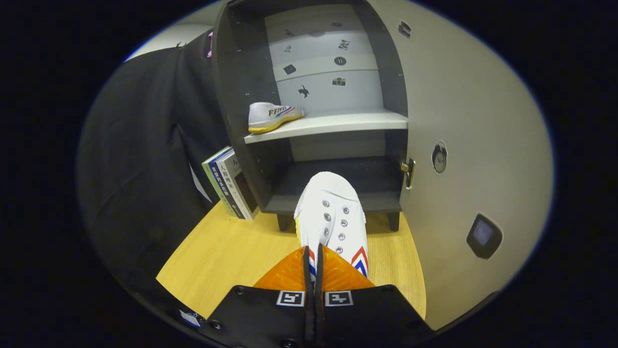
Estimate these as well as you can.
**Question:** What's the distance from my viewpoint to the spot at (270, 99)?
**Answer:** Along the camera's viewing axis, the spot at (270, 99) is 440 mm out.

**Question:** how far away is the spot at (274, 294) from the spot at (206, 168)
**Answer:** Taking depth into account, the spot at (206, 168) and the spot at (274, 294) are 488 mm apart.

**Question:** The spot at (412, 134) — depth?
**Answer:** The z-distance from the camera to the spot at (412, 134) is 223 mm.

**Question:** How much distance separates the camera from the spot at (359, 110)?
**Answer:** Along the camera's viewing axis, the spot at (359, 110) is 396 mm out.

**Question:** Which object lies further away from the lens, the spot at (274, 294) or the spot at (268, 202)?
**Answer:** Of the spot at (274, 294) and the spot at (268, 202), the more distant from the viewpoint is the spot at (268, 202).

